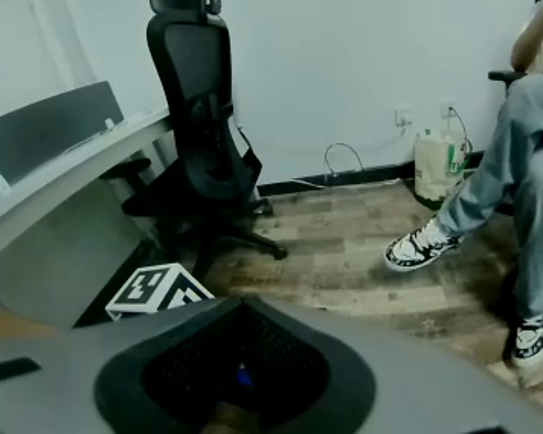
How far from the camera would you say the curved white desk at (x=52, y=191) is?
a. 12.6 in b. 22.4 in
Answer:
a. 12.6 in
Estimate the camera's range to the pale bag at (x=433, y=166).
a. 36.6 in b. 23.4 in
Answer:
a. 36.6 in
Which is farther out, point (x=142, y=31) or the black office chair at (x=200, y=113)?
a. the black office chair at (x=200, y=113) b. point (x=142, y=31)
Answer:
b. point (x=142, y=31)
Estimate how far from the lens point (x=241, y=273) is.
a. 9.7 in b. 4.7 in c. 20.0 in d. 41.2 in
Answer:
d. 41.2 in
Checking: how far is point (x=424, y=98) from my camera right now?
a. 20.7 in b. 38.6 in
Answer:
b. 38.6 in
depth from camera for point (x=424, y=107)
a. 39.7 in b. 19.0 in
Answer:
a. 39.7 in
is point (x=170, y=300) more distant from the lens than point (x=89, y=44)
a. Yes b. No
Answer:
b. No
